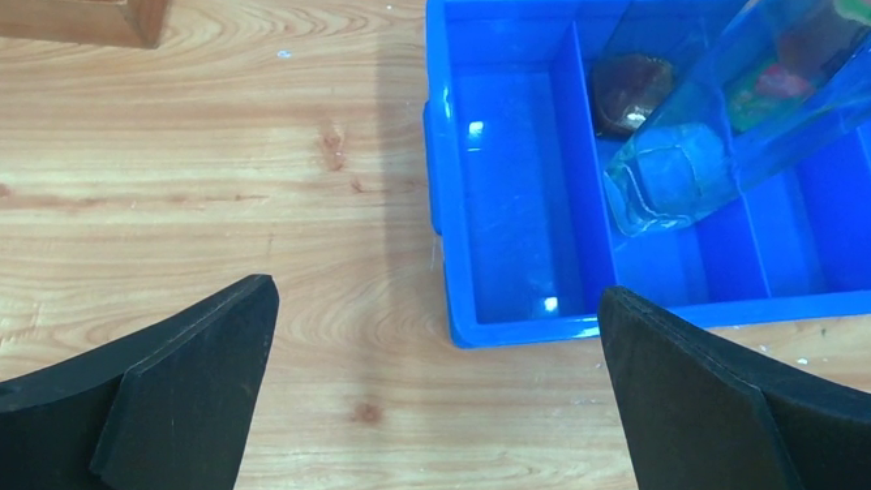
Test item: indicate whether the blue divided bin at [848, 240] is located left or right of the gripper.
right
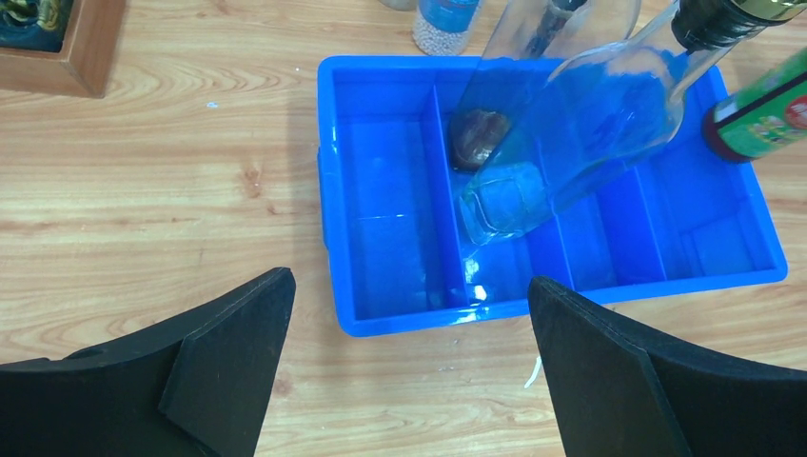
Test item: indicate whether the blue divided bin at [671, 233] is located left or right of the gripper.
right
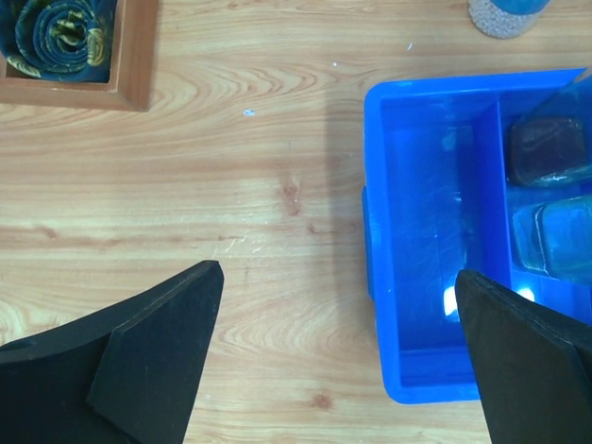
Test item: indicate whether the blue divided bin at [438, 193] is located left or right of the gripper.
right
